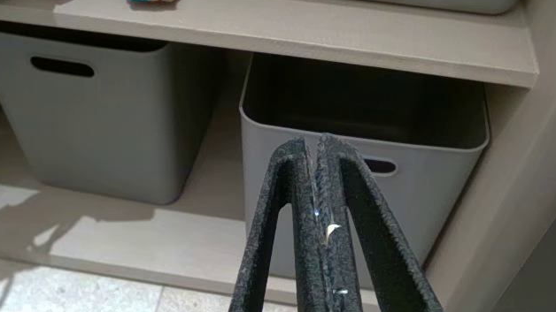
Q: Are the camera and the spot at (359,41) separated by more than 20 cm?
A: Yes
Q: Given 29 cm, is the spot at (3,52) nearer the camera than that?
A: No
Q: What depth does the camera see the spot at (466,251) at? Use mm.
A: 636 mm
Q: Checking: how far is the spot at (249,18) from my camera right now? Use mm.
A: 521 mm
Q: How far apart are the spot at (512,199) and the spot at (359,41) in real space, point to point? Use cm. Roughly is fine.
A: 21 cm
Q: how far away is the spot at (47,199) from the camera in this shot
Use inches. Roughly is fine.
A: 34 in
